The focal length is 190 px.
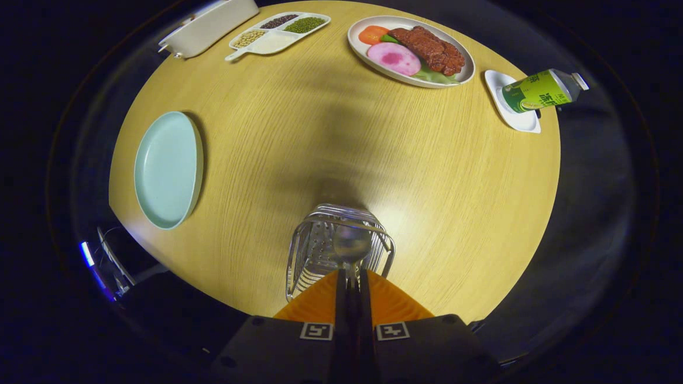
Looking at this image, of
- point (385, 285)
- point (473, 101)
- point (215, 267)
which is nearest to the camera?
point (385, 285)

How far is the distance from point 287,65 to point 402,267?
369 millimetres

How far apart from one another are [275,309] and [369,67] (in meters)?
0.445

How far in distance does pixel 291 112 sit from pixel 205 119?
153mm

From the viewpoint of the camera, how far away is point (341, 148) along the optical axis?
22.3 cm

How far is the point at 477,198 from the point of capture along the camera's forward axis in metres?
0.219

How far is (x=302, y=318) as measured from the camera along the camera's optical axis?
0.074 m

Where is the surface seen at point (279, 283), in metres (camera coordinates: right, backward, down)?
(-0.093, -0.240, 0.151)

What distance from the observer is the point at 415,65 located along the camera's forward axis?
195 mm

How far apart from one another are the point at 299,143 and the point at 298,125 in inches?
1.08

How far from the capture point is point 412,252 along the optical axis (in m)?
0.228

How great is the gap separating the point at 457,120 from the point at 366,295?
261 millimetres

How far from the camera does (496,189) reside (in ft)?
0.711

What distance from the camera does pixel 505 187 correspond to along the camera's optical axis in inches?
8.51

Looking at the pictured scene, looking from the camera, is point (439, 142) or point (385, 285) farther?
point (439, 142)

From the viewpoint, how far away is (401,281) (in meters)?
0.233

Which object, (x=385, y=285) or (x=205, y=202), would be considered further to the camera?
(x=205, y=202)

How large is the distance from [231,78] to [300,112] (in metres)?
0.163

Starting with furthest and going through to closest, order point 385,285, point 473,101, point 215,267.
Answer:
point 215,267
point 473,101
point 385,285

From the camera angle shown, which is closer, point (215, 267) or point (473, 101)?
point (473, 101)

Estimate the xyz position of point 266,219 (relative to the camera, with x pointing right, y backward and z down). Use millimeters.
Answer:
(-97, -232, 39)

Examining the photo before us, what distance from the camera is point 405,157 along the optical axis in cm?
22.0

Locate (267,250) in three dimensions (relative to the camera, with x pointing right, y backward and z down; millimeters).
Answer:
(-101, -236, 90)
